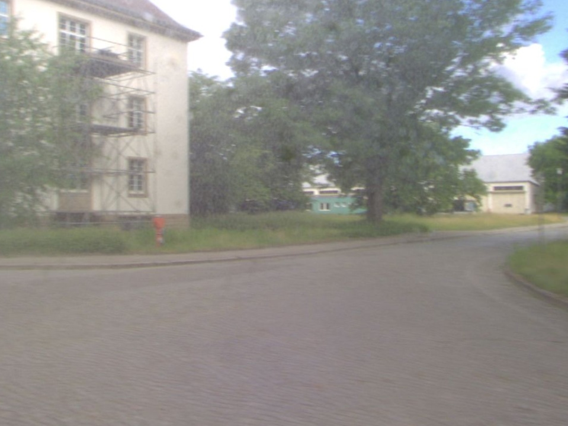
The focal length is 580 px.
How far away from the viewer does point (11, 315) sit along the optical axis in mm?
7909

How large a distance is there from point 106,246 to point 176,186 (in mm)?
17957

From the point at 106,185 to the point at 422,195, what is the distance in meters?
38.0

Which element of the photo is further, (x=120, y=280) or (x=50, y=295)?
(x=120, y=280)

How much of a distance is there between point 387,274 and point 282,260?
4119 mm

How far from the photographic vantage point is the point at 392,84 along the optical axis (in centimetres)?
2993

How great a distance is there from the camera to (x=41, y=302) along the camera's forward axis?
9034 mm

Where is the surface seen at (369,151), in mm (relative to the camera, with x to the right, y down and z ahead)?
(4065, -2862, 28387)

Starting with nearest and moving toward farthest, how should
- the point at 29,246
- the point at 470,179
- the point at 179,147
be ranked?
the point at 29,246 → the point at 179,147 → the point at 470,179

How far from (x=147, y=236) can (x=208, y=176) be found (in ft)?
83.5

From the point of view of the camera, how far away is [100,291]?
1018 cm

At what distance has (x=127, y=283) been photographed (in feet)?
37.3

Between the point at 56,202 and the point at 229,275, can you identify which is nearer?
the point at 229,275

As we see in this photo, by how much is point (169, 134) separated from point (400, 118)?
14027 mm

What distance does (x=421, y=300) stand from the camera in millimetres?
10108

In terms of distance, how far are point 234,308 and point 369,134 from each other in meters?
21.1

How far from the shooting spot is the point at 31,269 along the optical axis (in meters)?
14.8

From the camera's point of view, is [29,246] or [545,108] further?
[545,108]

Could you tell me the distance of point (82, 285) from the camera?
10921mm

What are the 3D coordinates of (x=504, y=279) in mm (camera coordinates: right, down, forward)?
(5129, 1491, 14085)

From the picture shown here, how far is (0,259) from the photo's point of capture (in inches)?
653

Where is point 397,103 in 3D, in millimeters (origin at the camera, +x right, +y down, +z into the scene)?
(6259, -5861, 33020)

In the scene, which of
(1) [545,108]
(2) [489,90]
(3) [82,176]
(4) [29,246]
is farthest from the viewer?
(2) [489,90]
